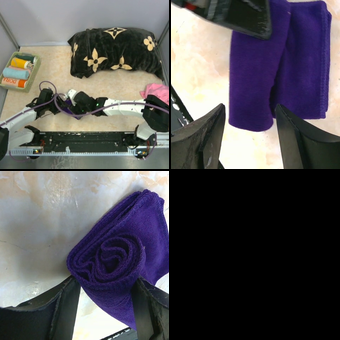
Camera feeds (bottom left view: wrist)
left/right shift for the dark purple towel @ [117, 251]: right: 11 mm
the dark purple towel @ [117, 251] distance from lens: 129 mm
